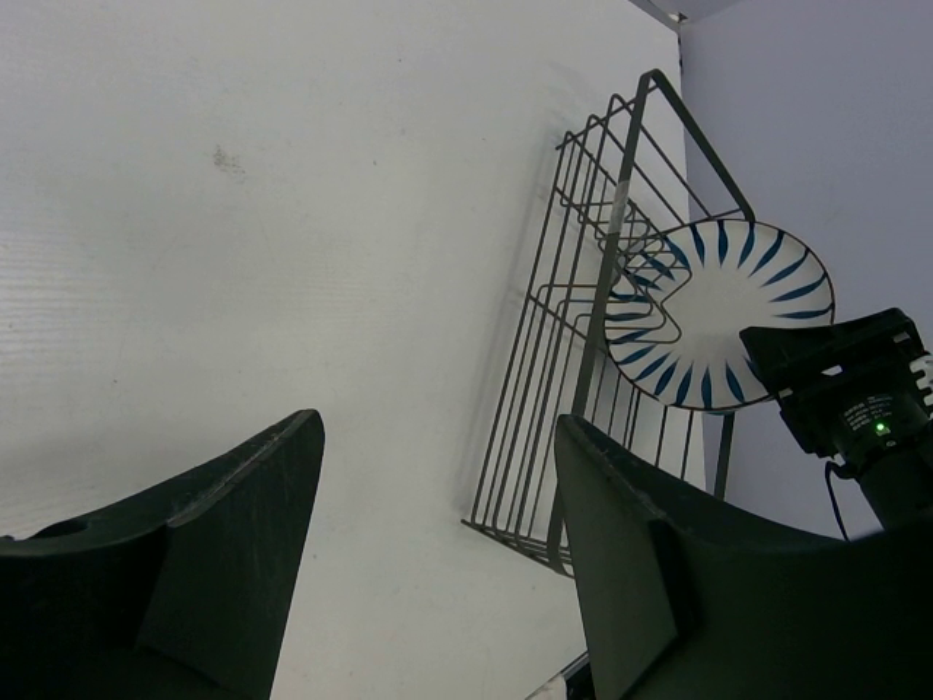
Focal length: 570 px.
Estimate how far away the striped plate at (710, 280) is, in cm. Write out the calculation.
True size ≈ 18.5 cm
Opposite edges: (643, 389), (780, 231)
Size in pixels = √((780 - 643)² + (389 - 231)²) = 209 px
Depth = focal length × true size / size in pixels = 570 × 18.5 / 209 = 50.5 cm
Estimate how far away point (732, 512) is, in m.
0.083
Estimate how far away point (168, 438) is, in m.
0.302
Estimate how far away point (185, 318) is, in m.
0.309
